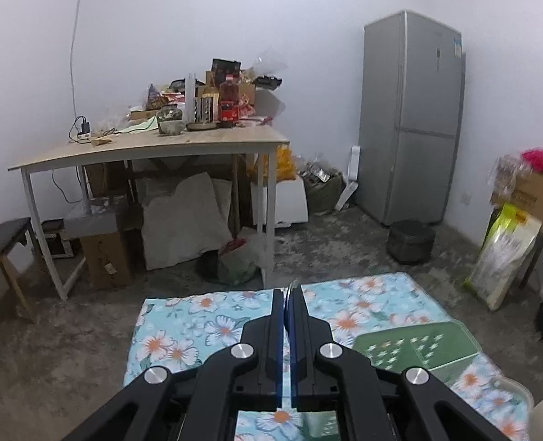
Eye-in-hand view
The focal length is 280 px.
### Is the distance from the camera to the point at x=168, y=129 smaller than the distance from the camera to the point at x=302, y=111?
Yep

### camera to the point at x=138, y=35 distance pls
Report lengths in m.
1.69 metres

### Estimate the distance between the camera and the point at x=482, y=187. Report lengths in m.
1.63 metres

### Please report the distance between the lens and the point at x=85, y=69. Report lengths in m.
1.72 metres

